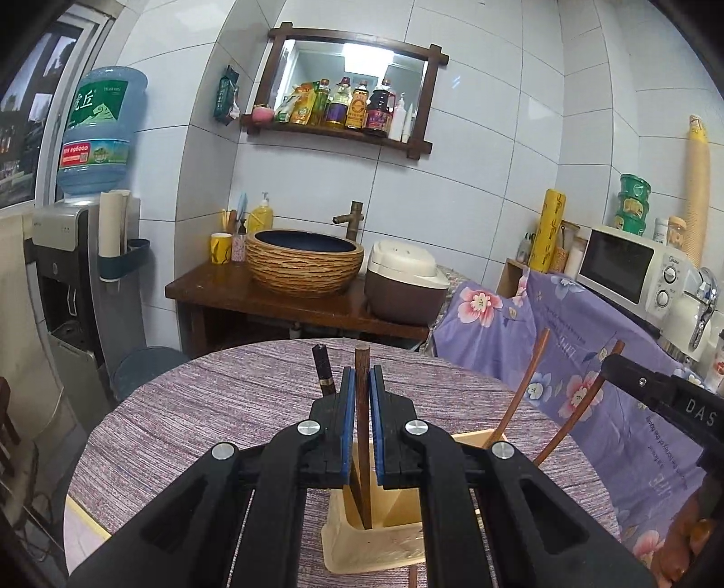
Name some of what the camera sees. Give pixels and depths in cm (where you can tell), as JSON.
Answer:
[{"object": "rice cooker", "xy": [403, 285], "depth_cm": 68.7}, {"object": "cream plastic utensil holder", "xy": [362, 538], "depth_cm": 11.7}, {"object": "dark handle", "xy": [324, 367], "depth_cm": 15.6}, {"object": "water dispenser", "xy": [77, 281]}, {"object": "upright brown wooden handle", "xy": [362, 407]}, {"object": "woven basin", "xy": [304, 263], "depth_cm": 71.3}]

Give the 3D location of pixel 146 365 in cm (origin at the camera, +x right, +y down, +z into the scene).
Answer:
(-69.8, 20.0, 67.9)

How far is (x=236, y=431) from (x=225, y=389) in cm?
8.8

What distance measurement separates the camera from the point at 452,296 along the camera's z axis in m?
0.830

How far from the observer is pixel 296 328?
994 millimetres

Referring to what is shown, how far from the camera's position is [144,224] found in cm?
65.4

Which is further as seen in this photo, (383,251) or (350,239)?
(350,239)

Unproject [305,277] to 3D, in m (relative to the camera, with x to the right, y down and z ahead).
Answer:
(-0.153, -0.070, 0.735)

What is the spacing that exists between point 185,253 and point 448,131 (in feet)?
3.661

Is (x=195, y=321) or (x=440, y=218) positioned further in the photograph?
(x=440, y=218)

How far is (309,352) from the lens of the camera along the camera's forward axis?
536 millimetres

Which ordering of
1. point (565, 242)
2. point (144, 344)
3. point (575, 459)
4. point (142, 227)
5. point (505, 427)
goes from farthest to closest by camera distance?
point (565, 242), point (144, 344), point (142, 227), point (575, 459), point (505, 427)

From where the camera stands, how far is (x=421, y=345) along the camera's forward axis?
0.780 meters

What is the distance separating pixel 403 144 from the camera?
0.922 meters

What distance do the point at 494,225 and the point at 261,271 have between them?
1.001m

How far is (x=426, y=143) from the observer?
95.2 cm

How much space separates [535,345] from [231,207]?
1.304 metres

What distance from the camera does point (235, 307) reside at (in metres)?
0.709
